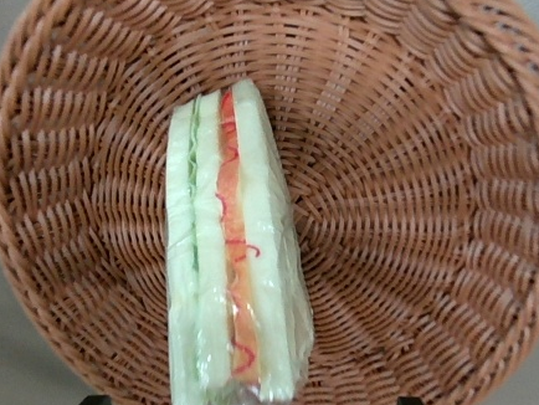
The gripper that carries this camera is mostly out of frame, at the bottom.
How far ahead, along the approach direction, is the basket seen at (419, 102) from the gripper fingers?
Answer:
3.9 in.
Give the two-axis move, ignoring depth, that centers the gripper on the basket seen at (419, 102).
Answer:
3.0 in right; 4.4 in up.
